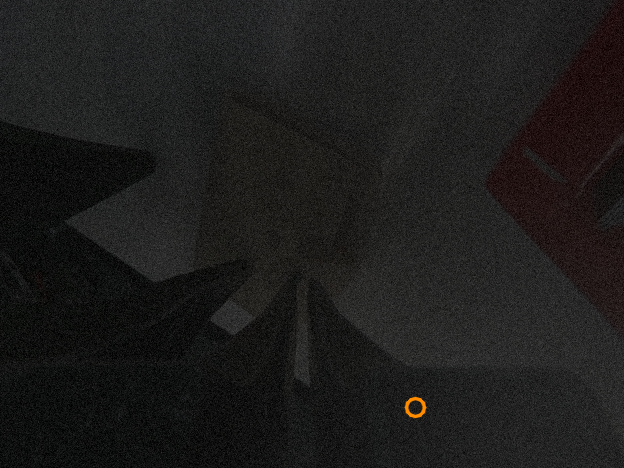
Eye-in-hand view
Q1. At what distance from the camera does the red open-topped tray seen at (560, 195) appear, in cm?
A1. approx. 9 cm

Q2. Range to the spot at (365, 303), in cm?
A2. approx. 20 cm

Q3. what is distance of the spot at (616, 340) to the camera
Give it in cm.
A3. approx. 15 cm

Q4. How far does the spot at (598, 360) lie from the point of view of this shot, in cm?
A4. approx. 15 cm

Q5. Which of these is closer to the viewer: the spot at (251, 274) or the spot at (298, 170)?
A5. the spot at (298, 170)

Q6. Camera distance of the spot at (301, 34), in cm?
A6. approx. 16 cm

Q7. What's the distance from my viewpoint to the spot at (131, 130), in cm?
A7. approx. 22 cm

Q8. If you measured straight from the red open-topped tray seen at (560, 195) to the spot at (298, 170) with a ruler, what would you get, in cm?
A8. approx. 9 cm

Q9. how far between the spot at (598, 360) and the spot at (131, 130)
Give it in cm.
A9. approx. 26 cm

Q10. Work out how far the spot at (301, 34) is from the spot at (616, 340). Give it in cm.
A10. approx. 17 cm

